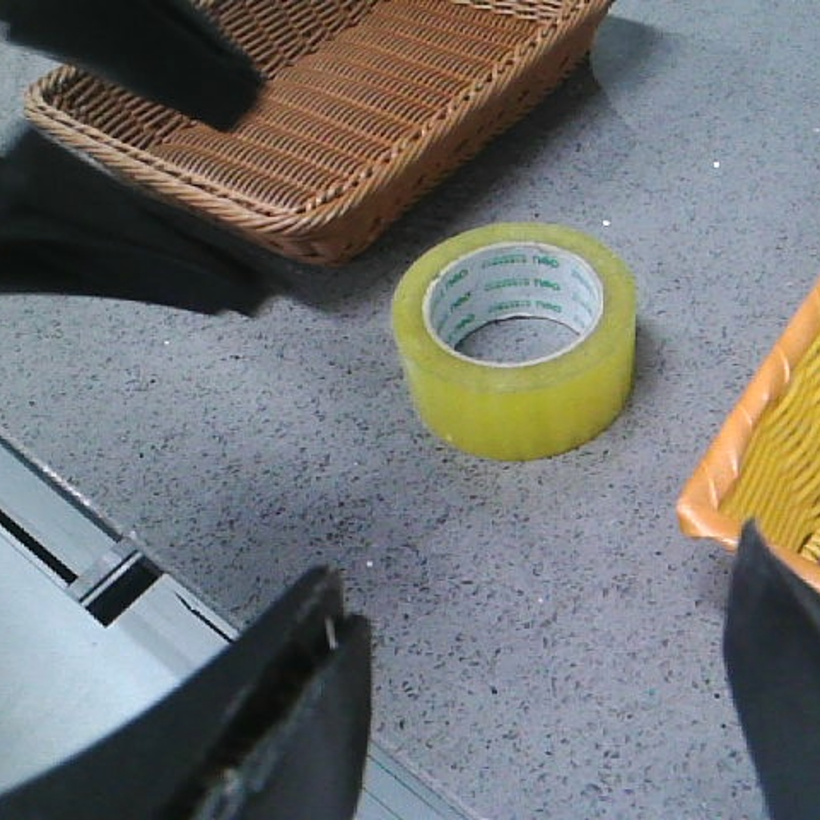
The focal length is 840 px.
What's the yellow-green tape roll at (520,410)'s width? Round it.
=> roughly 10 cm
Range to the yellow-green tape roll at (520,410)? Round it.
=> roughly 35 cm
